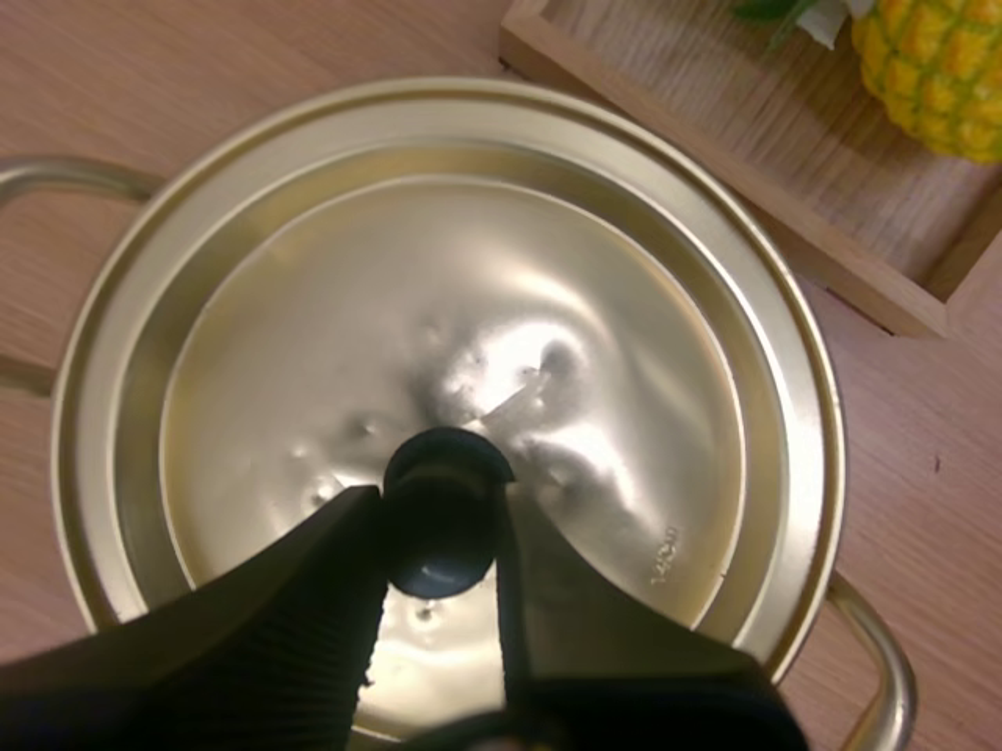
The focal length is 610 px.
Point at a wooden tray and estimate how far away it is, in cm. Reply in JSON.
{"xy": [893, 222], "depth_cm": 19.3}
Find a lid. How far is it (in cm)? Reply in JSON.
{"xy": [404, 257], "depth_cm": 13.8}
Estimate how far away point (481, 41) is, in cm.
19.1
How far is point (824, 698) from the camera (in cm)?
21.9
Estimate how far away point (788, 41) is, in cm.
18.5
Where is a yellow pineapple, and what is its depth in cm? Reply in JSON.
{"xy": [930, 53], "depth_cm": 14.7}
